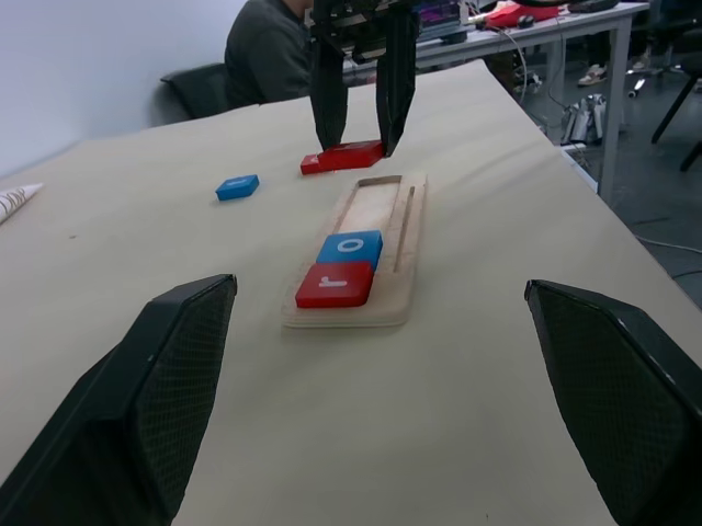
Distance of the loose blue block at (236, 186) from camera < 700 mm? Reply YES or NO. YES.
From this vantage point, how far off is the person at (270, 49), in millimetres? 993
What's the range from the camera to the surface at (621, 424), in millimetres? 68
